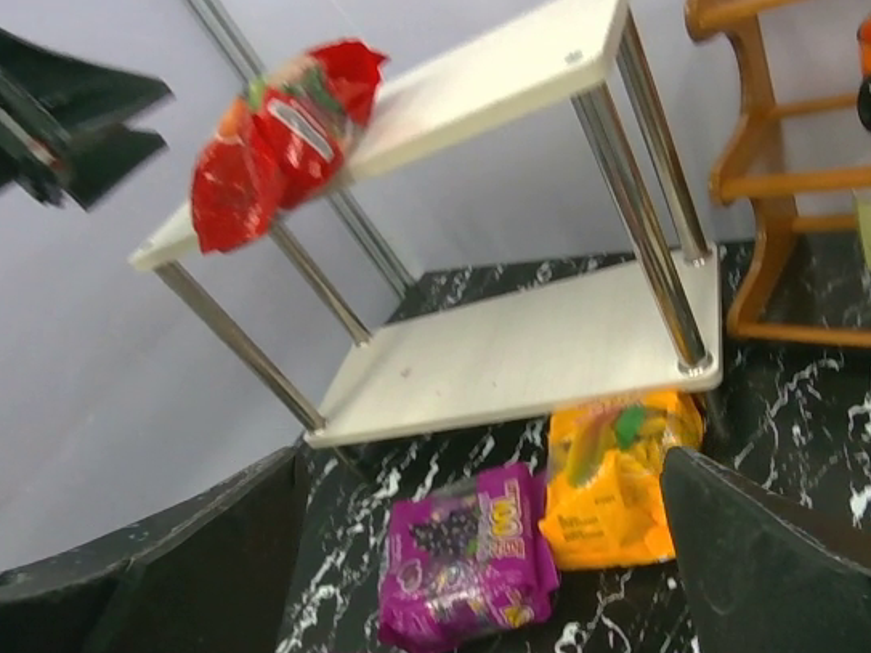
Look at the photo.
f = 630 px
Toward which side of the frame must the purple bag at [470, 571] be moved to get to the red bag at [284, 135]? Select left or right.
(A) left
(B) right
(A) left
Relative to the orange bag at [602, 520], is the gripper on the right?
(A) Yes
(B) No
(B) No
In the image, to move the red bag at [284, 135] to the purple bag at [470, 571], is the direction down or up?
(A) up
(B) down
(B) down
in the photo, does the red bag at [284, 135] have to go down or up to get to the orange bag at [602, 520]?
(A) up
(B) down
(B) down
